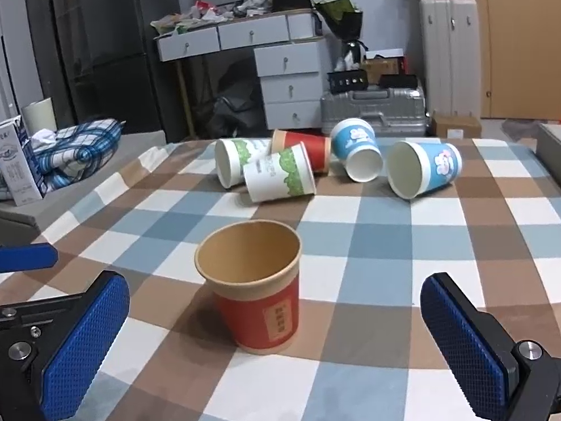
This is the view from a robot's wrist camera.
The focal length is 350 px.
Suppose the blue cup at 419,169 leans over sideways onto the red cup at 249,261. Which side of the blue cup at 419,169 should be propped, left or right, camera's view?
left
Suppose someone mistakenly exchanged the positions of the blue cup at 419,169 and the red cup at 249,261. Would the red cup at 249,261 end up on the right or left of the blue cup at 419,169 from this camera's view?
right
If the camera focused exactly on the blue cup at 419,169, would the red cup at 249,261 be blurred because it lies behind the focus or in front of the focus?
in front of the focus
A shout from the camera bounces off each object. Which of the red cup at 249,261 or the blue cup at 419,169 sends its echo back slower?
the blue cup
